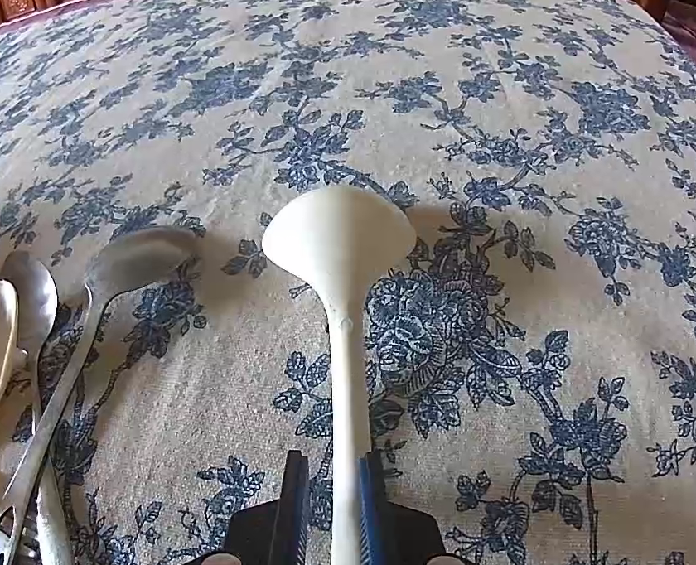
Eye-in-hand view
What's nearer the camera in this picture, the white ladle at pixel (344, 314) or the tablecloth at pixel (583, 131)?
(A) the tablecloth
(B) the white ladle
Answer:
(B) the white ladle
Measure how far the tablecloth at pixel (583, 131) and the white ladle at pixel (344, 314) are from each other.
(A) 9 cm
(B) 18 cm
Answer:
(B) 18 cm
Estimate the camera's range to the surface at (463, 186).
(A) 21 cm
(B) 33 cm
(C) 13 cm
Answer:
(A) 21 cm
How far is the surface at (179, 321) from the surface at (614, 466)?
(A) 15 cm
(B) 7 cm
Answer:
(A) 15 cm
